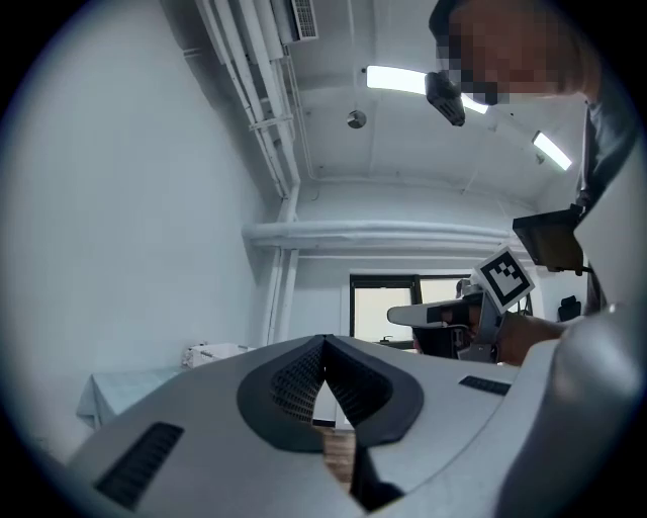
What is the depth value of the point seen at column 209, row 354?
0.59 metres

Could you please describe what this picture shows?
A wide-angle view past a grey gripper with dark jaws shows a white-walled room with pipes, a window, ceiling lights, and a person leaning in at the upper right near a device with a black-and-white square marker.

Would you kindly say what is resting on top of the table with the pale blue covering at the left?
A whitish box-like object.

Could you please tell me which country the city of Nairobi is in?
Kenya.

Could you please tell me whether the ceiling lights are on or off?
They are on.

